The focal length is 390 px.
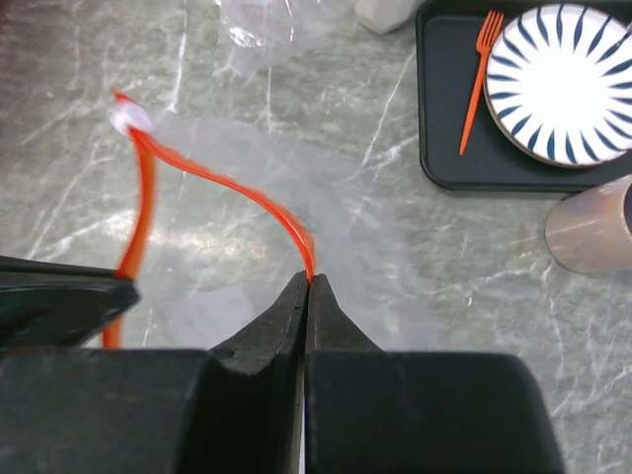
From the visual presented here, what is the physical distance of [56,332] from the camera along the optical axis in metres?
0.160

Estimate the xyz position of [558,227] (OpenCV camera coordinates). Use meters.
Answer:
(0.249, -0.008, 0.408)

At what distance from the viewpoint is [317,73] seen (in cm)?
46.2

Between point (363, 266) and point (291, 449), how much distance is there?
0.353 metres

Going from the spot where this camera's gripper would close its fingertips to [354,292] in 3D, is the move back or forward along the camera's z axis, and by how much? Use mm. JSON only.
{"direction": "forward", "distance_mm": 272}

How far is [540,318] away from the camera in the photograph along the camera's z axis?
0.421 metres

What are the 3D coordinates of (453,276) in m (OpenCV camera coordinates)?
(0.143, 0.045, 0.426)

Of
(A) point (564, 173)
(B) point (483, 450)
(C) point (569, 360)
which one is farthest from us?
(A) point (564, 173)

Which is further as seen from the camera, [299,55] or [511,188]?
[299,55]

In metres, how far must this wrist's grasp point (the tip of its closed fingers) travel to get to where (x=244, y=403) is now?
0.101

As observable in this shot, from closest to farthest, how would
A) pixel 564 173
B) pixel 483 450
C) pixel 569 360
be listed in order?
pixel 483 450 < pixel 569 360 < pixel 564 173

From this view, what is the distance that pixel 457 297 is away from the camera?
1.387ft

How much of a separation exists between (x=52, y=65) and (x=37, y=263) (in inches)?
16.56

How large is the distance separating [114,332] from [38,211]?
335 mm

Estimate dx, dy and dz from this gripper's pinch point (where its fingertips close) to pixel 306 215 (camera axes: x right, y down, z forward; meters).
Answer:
(-0.013, -0.040, 0.285)

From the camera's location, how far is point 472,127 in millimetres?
452

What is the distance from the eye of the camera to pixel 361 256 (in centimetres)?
42.8

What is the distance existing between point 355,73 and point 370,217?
176 mm

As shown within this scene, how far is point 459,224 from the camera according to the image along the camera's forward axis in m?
0.435

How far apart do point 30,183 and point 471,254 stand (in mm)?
504

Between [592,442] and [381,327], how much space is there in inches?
9.79

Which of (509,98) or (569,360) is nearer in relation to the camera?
(569,360)

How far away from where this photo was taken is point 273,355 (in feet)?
0.238

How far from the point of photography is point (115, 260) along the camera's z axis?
1.390 feet

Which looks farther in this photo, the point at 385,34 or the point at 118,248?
the point at 385,34

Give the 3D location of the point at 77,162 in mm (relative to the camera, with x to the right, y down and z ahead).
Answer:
(-282, -83, 440)

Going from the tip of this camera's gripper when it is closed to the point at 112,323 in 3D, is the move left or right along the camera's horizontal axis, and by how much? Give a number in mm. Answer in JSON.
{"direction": "left", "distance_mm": 95}
